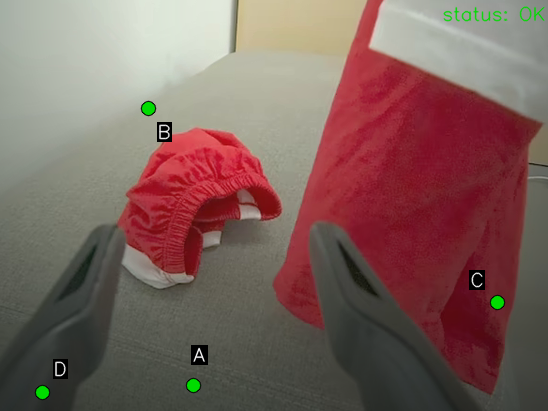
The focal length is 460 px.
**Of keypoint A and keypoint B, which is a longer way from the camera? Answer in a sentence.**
Keypoint B is more distant.

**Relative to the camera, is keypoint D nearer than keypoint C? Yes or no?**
yes

